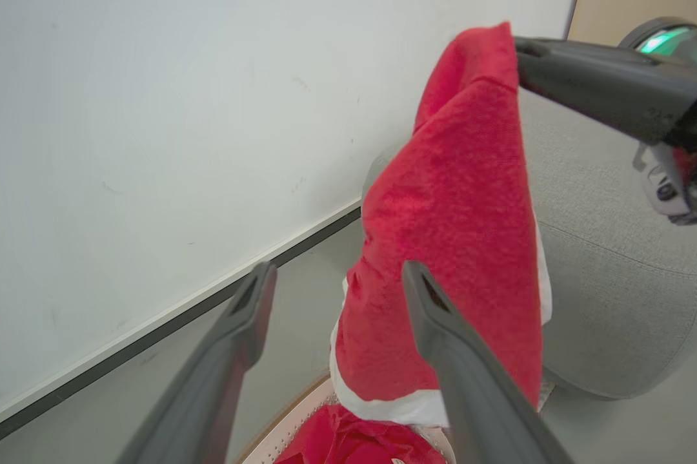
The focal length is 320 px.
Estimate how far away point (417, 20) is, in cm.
80.3
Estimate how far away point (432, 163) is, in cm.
12.1
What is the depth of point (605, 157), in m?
0.449
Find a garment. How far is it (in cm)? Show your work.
Location: (448, 203)
Endpoints: (363, 224), (535, 224)
Apparent size = 535 - 363 = 172 px
Physical size ≈ 6.9 cm
Depth = focal length · physical size / apparent size = 320 · 6.9 / 172 = 12.8 cm
